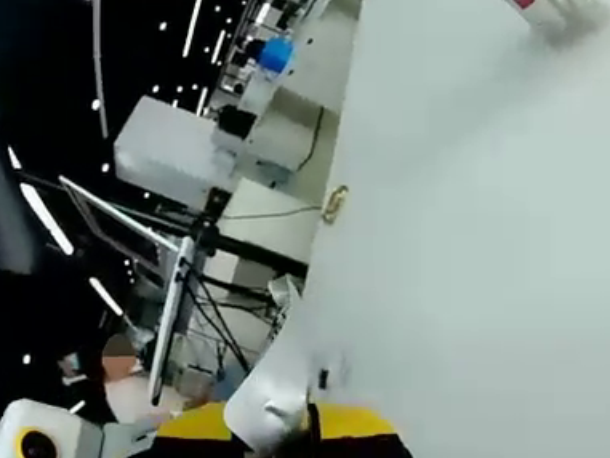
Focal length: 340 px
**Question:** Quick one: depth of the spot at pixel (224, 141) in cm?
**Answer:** 404 centimetres

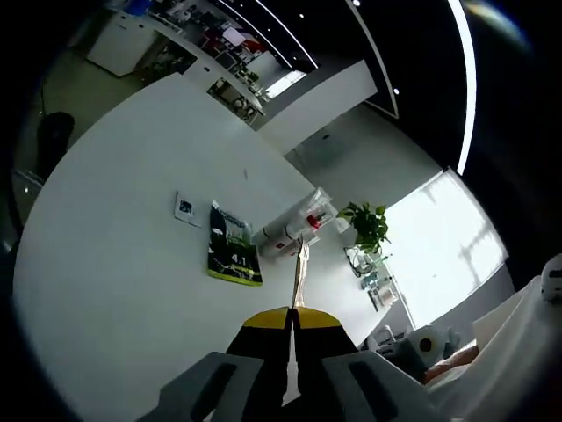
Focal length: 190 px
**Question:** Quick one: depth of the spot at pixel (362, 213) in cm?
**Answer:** 115 centimetres

